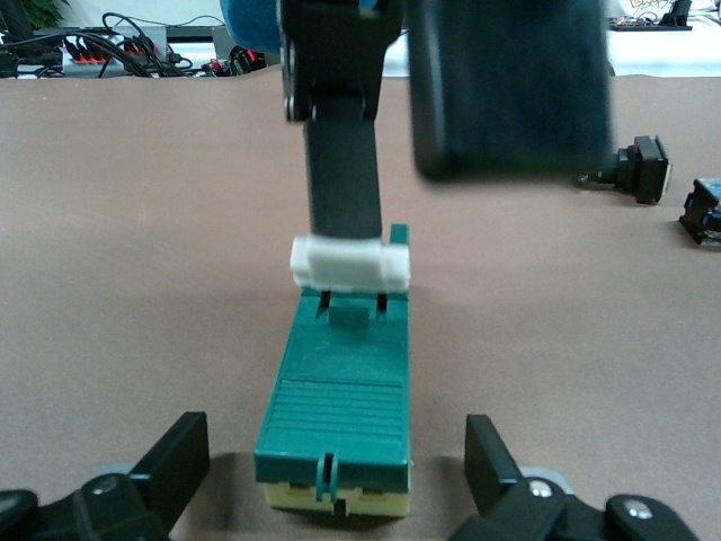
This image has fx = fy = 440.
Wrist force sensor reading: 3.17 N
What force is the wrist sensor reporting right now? 3.17 N
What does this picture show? It shows a robot gripper's view of a brown work surface with a green plastic device in the middle, small black parts off to the right, and tangled cables in the background.
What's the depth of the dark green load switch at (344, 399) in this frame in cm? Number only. 13.2
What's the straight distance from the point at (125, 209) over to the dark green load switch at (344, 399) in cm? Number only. 24.8
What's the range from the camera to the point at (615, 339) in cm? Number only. 19.5
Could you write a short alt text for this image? A teal-green plastic device with a cream base and a white clip stands on a brown tabletop between two black gripper fingers.
